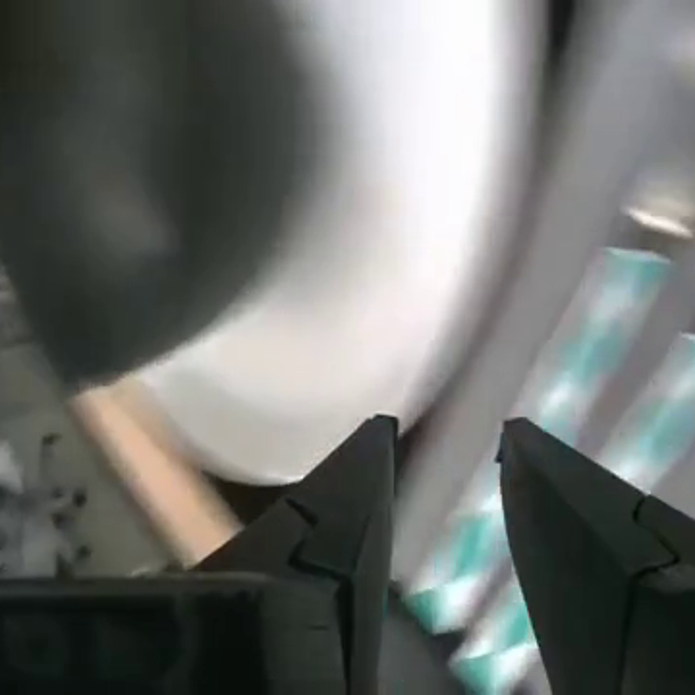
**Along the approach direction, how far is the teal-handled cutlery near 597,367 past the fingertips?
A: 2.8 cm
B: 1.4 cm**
A: 2.8 cm

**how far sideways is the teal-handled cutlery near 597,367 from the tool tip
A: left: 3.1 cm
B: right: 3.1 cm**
B: right: 3.1 cm

